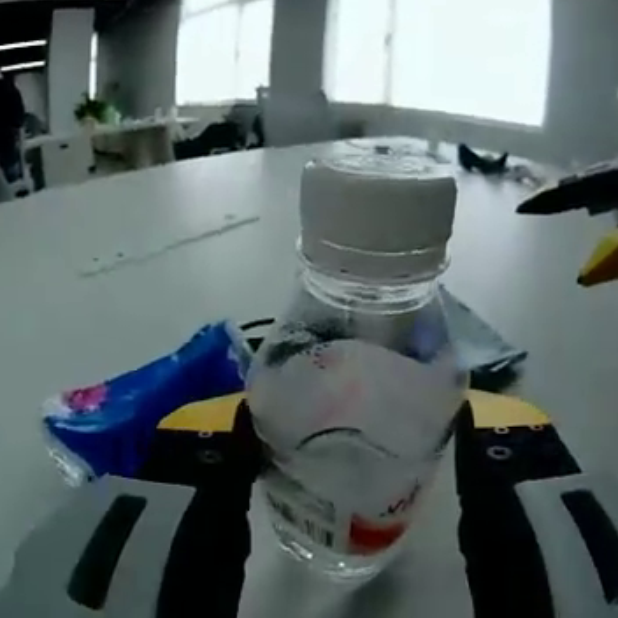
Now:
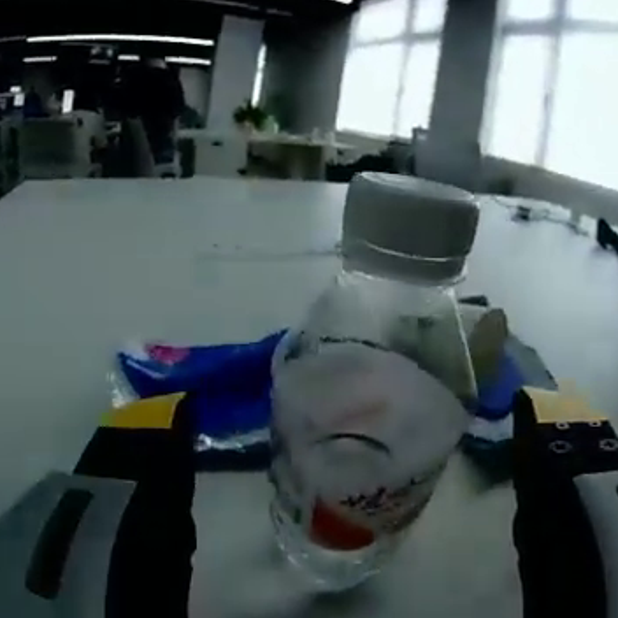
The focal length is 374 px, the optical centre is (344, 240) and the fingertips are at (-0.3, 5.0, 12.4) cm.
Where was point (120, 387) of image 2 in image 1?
[60, 454]
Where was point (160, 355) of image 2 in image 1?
[81, 401]
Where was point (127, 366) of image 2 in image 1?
[57, 429]
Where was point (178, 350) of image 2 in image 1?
[97, 388]
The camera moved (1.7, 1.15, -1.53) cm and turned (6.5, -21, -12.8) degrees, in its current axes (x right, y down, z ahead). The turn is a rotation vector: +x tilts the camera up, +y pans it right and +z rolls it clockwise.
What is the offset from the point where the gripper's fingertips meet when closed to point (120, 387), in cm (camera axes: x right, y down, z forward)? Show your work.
Same point in image 1: (60, 454)
Lens distortion: too large to triangulate
Estimated depth ~ 18.6 cm
Right of the camera ~ -13.7 cm
Down from the camera ~ 9.0 cm
Offset = (right, down, depth) - fingertips = (-13.7, 9.0, 18.6) - (-0.3, 5.0, 12.4) = (-13.4, 4.0, 6.2) cm
Is that point where the fingertips would close? no
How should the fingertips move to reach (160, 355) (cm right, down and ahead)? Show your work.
Same point in image 1: (81, 401)
Lens distortion: too large to triangulate
Estimated depth ~ 24.2 cm
Right of the camera ~ -13.5 cm
Down from the camera ~ 8.5 cm
Offset = (right, down, depth) - fingertips = (-13.5, 8.5, 24.2) - (-0.3, 5.0, 12.4) = (-13.2, 3.5, 11.8) cm
Is that point where the fingertips would close? no
